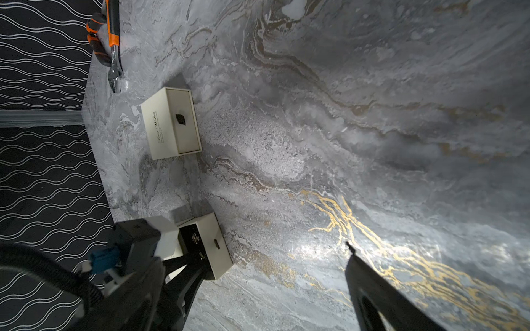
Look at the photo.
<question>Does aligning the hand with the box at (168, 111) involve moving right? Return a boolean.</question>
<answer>False</answer>
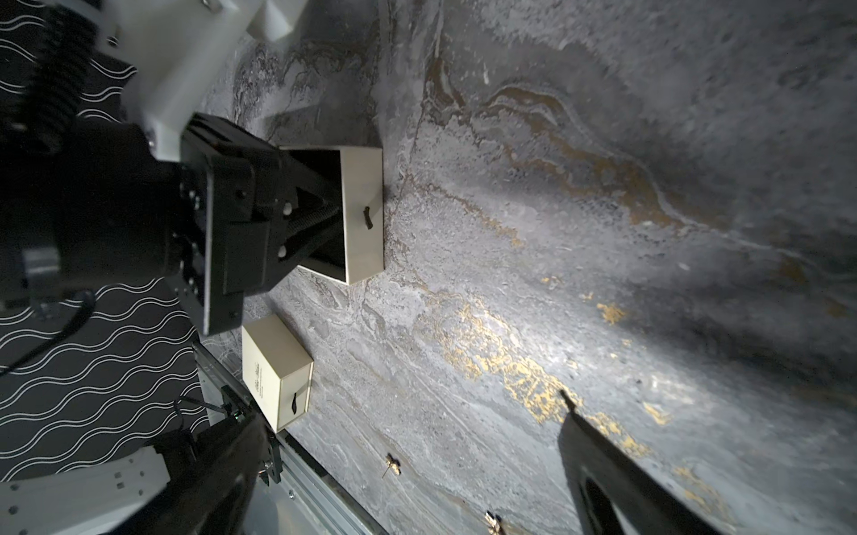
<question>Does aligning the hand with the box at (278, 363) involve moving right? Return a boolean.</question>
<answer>False</answer>
